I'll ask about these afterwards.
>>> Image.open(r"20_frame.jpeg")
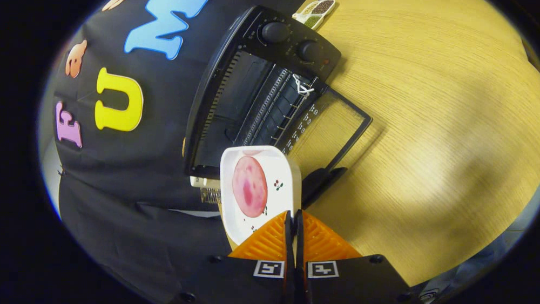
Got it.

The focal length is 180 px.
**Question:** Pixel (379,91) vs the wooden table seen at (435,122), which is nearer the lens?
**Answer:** The wooden table seen at (435,122).

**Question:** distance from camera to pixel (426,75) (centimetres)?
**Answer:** 13.0 cm.

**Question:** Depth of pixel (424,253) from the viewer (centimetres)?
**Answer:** 10.7 cm.

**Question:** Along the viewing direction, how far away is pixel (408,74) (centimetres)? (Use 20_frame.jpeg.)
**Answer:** 15.3 cm.

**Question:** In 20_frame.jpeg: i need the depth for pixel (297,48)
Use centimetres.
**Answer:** 20.2 cm.

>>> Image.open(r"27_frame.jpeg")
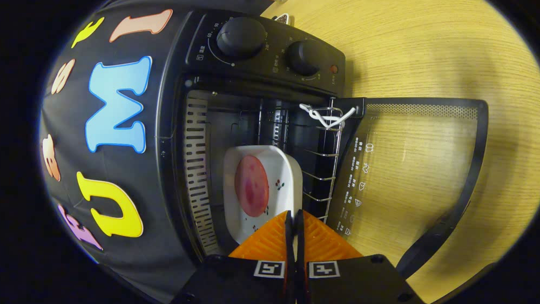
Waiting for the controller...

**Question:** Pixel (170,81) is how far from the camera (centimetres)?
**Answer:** 9.6 cm.

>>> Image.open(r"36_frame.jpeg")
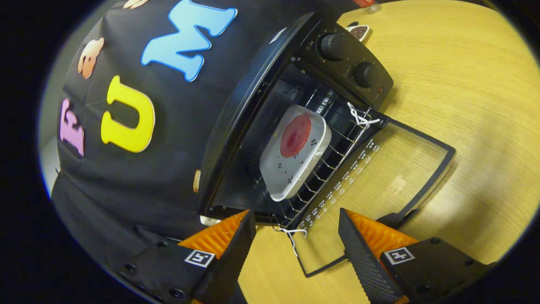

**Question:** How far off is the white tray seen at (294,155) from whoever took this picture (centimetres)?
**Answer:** 24.7 cm.

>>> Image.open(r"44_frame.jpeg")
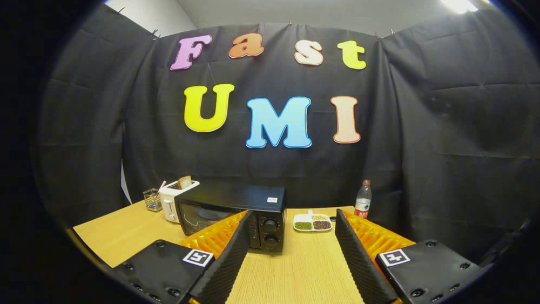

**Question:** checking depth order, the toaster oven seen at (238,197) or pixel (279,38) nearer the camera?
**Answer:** The toaster oven seen at (238,197).

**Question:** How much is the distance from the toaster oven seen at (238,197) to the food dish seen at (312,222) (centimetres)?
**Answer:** 30.6 cm.

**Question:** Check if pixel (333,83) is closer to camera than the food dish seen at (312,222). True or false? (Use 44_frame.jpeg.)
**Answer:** False.

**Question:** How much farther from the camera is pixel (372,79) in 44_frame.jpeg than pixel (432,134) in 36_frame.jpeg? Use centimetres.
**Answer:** 80.2 cm.

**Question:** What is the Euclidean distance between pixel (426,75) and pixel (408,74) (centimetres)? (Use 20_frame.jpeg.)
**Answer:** 2.7 cm.

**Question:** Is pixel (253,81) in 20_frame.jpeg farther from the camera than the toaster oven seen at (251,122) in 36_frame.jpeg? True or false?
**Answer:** True.

